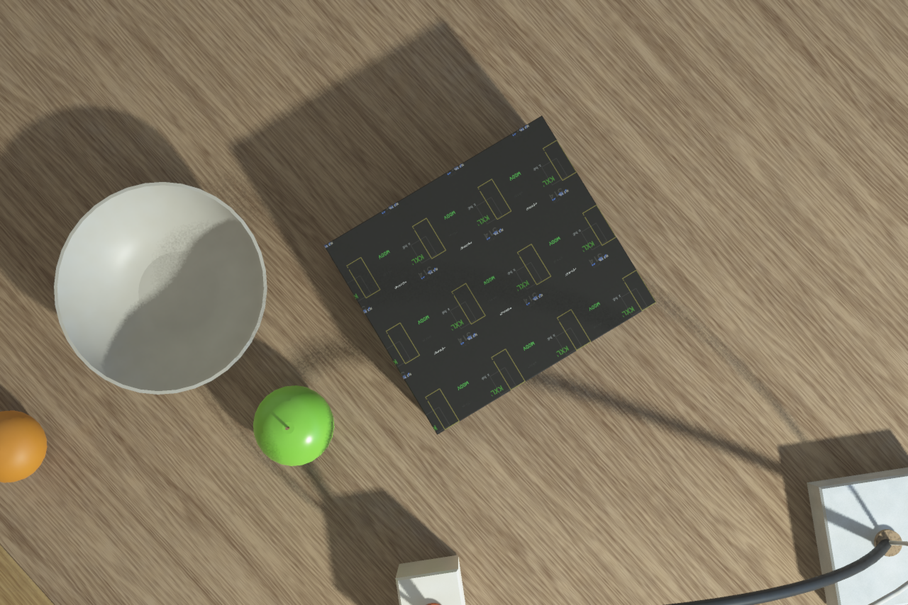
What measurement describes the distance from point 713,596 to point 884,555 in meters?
0.161

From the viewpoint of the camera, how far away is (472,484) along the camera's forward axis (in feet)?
3.469

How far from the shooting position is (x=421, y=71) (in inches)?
42.38

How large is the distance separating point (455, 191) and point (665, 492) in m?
0.355

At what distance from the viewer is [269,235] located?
1069mm

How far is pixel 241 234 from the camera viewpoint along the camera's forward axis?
1.024 m

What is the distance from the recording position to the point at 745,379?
106.2 cm

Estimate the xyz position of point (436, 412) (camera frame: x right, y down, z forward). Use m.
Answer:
(-0.015, 0.098, 0.971)

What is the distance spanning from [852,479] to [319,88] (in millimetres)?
632

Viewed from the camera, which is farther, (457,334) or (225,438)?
(225,438)

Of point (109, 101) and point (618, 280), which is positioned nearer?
point (618, 280)

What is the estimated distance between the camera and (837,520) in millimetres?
1017

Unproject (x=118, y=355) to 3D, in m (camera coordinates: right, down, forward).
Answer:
(-0.315, 0.050, 1.030)

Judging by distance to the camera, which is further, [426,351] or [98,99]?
[98,99]

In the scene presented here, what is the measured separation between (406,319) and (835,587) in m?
0.469

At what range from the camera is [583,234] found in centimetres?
97.8

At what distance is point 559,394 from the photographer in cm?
106.1
